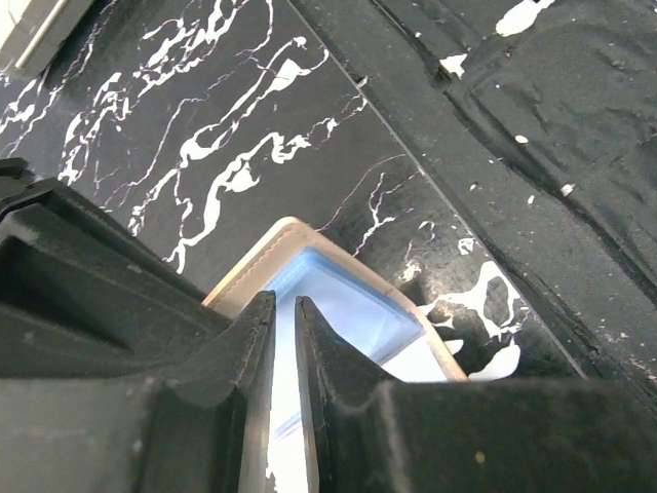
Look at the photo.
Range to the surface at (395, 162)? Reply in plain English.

Around 204 millimeters.

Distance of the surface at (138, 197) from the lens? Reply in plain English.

I'd say 292 millimeters.

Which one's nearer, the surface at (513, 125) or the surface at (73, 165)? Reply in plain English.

The surface at (513, 125) is nearer the lens.

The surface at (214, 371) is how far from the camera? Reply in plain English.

Its depth is about 80 millimeters.

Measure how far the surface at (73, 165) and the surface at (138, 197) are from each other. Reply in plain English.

Best guess: 94 millimeters.

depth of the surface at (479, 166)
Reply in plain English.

190 millimeters, roughly.

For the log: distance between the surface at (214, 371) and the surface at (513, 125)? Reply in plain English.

Approximately 159 millimeters.

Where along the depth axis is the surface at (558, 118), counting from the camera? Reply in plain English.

Somewhere near 177 millimeters.

